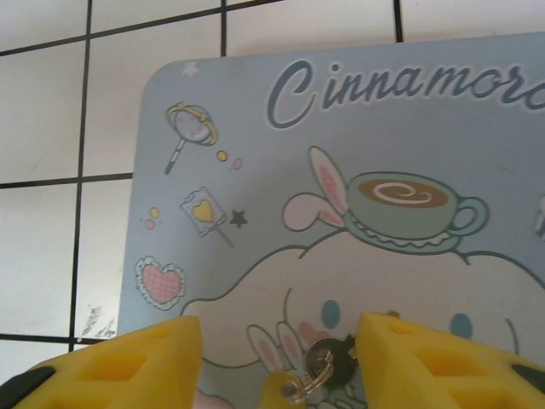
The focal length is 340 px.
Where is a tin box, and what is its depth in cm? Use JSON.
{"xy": [256, 170], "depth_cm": 10.8}
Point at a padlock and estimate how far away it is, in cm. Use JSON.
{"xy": [331, 353], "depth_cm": 9.7}
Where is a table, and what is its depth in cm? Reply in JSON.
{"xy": [43, 170], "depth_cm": 22.5}
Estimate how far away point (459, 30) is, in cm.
17.0
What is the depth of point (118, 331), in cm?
11.4
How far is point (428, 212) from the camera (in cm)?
9.4
